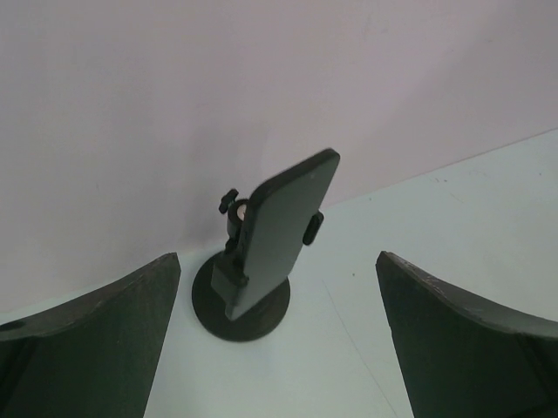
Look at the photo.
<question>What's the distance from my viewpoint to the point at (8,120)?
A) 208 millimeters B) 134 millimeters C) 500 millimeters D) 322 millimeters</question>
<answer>A</answer>
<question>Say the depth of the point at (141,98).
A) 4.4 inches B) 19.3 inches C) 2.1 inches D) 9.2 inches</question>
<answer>D</answer>
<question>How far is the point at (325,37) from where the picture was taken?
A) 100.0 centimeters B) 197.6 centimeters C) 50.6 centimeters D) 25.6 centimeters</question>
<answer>D</answer>
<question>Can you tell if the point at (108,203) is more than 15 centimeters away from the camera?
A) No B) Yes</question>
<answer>B</answer>
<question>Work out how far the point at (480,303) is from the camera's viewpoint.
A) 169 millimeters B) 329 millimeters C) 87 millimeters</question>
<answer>C</answer>
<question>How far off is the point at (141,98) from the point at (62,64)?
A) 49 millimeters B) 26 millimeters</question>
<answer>A</answer>
